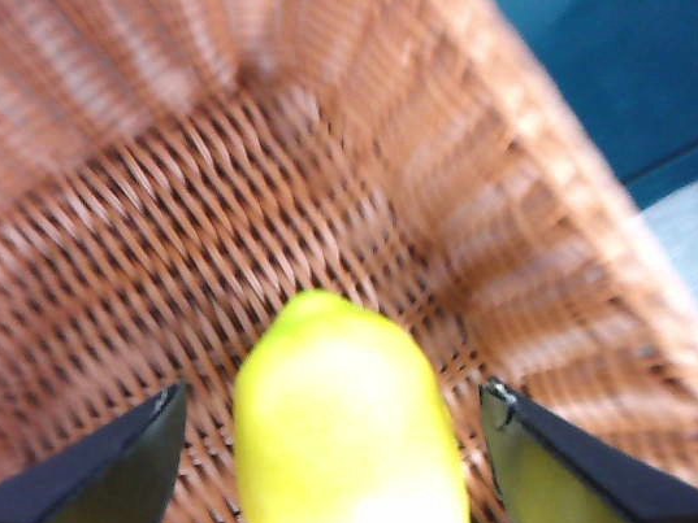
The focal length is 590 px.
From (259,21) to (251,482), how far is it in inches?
5.49

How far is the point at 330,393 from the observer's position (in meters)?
0.13

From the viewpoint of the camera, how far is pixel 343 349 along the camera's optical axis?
5.28 inches

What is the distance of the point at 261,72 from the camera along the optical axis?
0.665ft

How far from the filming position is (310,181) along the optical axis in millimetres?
198

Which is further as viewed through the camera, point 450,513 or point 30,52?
point 30,52

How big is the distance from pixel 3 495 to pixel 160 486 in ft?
0.10

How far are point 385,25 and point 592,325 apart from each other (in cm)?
9.5

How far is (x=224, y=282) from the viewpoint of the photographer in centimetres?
19.1

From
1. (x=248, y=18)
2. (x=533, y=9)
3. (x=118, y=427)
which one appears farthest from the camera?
(x=533, y=9)

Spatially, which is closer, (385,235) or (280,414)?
(280,414)

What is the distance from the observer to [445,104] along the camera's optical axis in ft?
0.52

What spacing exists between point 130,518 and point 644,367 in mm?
119

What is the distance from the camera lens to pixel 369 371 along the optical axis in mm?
133

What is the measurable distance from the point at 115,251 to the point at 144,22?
0.229 ft

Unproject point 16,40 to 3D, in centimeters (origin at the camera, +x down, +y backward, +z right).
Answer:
(-5.8, -15.6, -8.8)

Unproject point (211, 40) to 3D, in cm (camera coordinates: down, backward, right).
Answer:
(-7.0, -18.9, -4.4)

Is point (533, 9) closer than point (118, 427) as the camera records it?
No

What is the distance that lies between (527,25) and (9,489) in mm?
209

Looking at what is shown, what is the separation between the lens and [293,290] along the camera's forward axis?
19.0cm

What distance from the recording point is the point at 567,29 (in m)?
0.21

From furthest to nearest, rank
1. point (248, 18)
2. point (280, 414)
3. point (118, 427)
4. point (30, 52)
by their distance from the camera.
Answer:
1. point (248, 18)
2. point (30, 52)
3. point (280, 414)
4. point (118, 427)

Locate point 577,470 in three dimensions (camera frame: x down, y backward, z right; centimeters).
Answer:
(2.7, -7.7, 3.0)
